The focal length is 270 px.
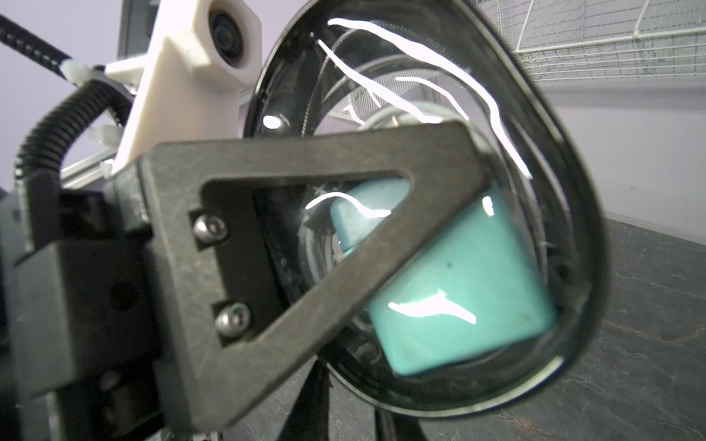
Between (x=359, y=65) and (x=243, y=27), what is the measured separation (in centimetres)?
5.0

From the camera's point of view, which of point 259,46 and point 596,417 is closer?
point 259,46

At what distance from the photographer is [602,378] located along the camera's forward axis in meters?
0.323

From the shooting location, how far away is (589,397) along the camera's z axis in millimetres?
315

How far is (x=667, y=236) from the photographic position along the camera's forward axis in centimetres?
42.3

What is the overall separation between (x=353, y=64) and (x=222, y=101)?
51mm

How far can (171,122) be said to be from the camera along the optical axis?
0.085 m

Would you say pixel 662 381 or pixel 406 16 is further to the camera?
pixel 662 381

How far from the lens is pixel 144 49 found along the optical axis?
81 millimetres

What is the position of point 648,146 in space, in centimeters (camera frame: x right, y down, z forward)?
(43.6, -10.1, 41.0)

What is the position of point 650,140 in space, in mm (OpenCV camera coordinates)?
(434, -109, 405)

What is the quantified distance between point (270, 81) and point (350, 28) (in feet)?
0.115

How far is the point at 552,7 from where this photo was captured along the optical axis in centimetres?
40.5

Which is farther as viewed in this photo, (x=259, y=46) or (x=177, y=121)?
(x=259, y=46)

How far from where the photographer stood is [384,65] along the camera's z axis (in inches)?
3.13

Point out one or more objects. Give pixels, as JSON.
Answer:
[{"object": "white cable", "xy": [379, 88]}, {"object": "teal charger block", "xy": [463, 288]}]

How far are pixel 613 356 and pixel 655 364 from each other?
1.37 inches

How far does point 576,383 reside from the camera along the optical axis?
1.072ft
